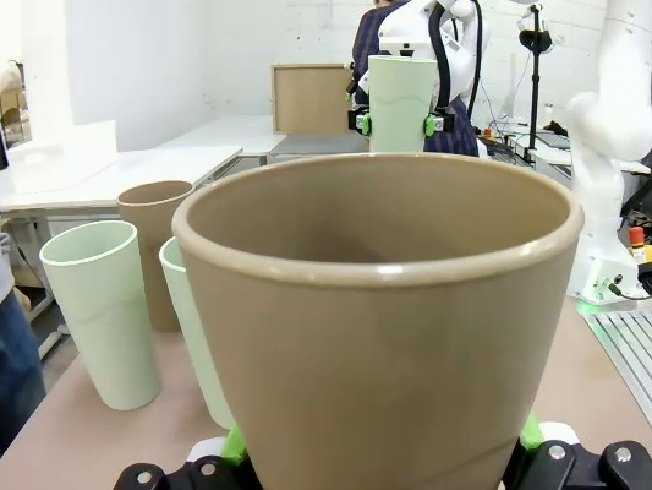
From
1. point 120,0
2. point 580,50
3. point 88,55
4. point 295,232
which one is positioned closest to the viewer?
point 295,232

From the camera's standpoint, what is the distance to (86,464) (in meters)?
0.306

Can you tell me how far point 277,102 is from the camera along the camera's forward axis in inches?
87.88

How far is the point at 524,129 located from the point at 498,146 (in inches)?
20.34

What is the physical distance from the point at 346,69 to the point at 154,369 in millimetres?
2035

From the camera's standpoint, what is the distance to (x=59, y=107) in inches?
65.37

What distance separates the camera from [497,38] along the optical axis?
2.703 metres

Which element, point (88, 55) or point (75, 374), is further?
point (88, 55)

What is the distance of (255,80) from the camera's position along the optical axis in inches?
136.06

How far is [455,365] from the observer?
0.061 meters

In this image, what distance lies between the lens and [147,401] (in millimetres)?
381

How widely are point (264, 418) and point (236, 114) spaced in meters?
3.704

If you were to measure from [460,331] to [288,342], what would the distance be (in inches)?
0.95

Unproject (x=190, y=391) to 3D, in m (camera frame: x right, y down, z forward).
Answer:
(-0.132, 0.141, 0.401)

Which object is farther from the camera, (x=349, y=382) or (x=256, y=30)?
(x=256, y=30)

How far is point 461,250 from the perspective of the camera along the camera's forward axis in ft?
0.379

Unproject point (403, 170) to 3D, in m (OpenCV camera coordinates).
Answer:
(0.021, -0.020, 0.120)

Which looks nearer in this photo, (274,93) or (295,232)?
(295,232)

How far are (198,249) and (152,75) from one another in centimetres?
272.0

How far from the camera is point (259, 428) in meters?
0.077

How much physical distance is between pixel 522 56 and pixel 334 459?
3.293 metres

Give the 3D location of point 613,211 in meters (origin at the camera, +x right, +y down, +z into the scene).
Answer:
(0.551, -0.069, 0.729)

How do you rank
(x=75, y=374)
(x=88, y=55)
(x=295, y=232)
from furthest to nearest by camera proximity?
(x=88, y=55), (x=75, y=374), (x=295, y=232)
